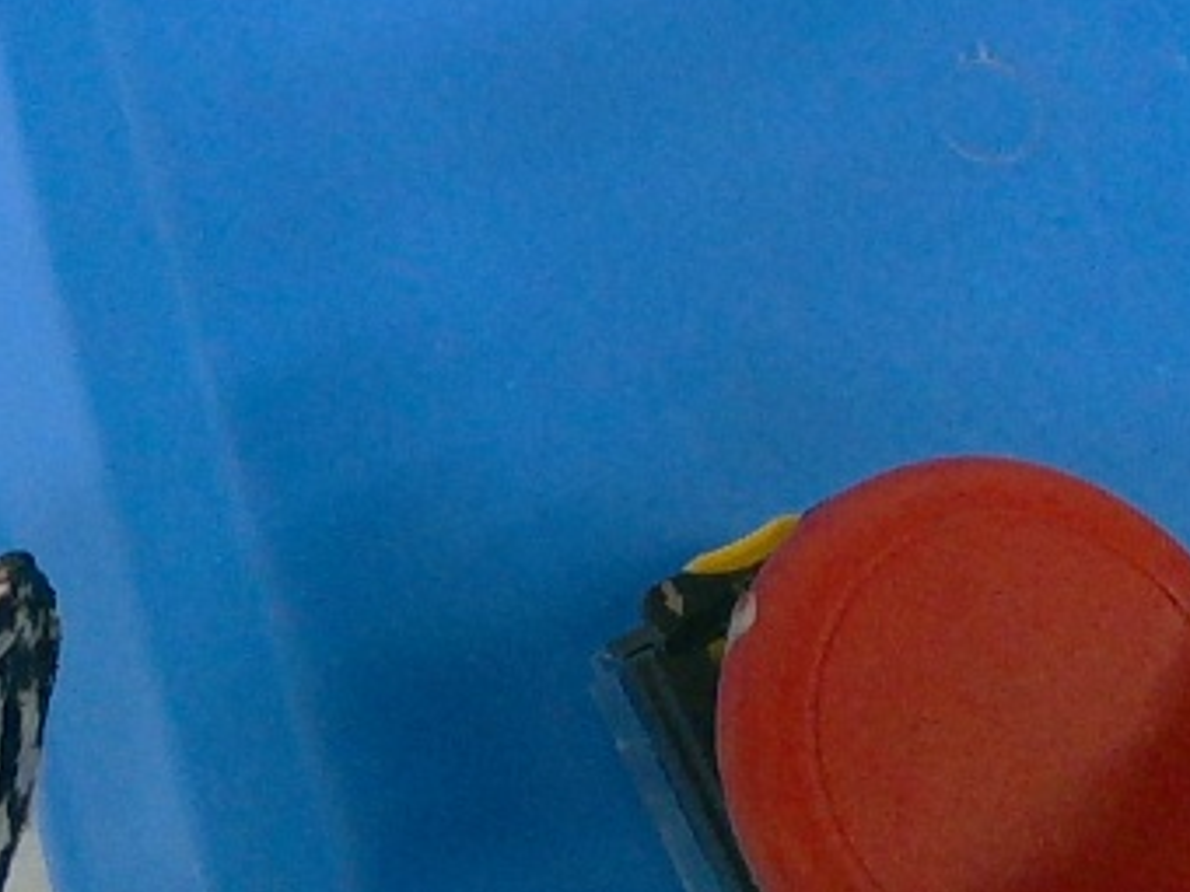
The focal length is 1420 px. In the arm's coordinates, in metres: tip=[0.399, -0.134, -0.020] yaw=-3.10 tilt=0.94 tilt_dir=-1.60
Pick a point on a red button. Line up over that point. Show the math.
Red button: at (1006, 753)
Spot straight below the gripper: (570, 711)
Gap right in the image: about 0.022 m
Gap up in the image: about -0.011 m
Image right, in the arm's axes = (cos(yaw), sin(yaw)) = (cos(-3.10), sin(-3.10)) = (-0.999, -0.042)
Image up, in the arm's axes = (-sin(yaw), cos(yaw)) = (0.042, -0.999)
Move = gap right * image right + gap up * image up = 0.022 * (-0.999, -0.042) + (-0.011) * (0.042, -0.999) = (-0.022, 0.010) m
New position = tip + move = (0.399, -0.134) + (-0.022, 0.010) = (0.377, -0.124) m
Distance to move = sqrt((-0.022)^2 + 0.010^2) = 0.024 m
Lined up to begin with (within 0.02 m)? 0.024 >= 0.02, so no
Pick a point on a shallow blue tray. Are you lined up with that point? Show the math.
Shallow blue tray: at (428, 106)
Spot straight below the gripper: (570, 711)
Gap right in the image: about -0.016 m
Gap up in the image: about 0.078 m
Image right, in the arm's axes = (cos(yaw), sin(yaw)) = (cos(-3.10), sin(-3.10)) = (-0.999, -0.042)
Image up, in the arm's axes = (-sin(yaw), cos(yaw)) = (0.042, -0.999)
Move = gap right * image right + gap up * image up = -0.016 * (-0.999, -0.042) + 0.078 * (0.042, -0.999) = (0.019, -0.077) m
New position = tip + move = (0.399, -0.134) + (0.019, -0.077) = (0.418, -0.211) m
Distance to move = sqrt(0.019^2 + (-0.077)^2) = 0.079 m
Lined up (within 0.02 m)? 0.079 >= 0.02, so no
